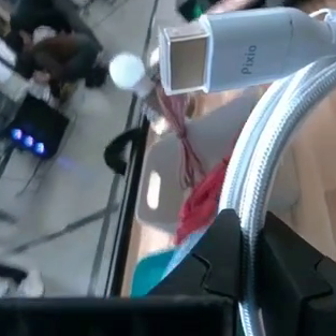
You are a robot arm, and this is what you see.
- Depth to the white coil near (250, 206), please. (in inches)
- Roughly 3.6 inches
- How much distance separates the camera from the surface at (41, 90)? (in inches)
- Roughly 168.1 inches
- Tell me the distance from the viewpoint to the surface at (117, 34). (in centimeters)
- Roughly 432.4 centimeters
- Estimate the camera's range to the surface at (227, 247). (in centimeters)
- Roughly 7.8 centimeters
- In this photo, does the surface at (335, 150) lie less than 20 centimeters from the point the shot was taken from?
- No
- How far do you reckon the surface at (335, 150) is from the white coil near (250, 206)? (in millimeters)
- Roughly 341 millimeters
